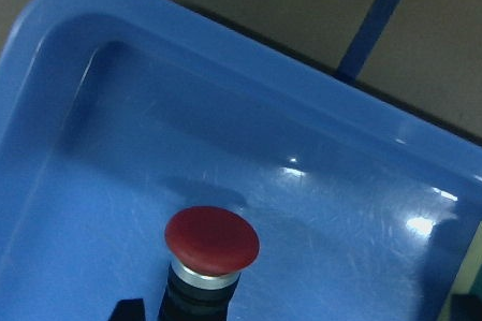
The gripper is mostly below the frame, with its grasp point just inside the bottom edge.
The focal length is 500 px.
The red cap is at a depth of 19 cm.
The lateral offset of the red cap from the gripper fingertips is 3 cm left.
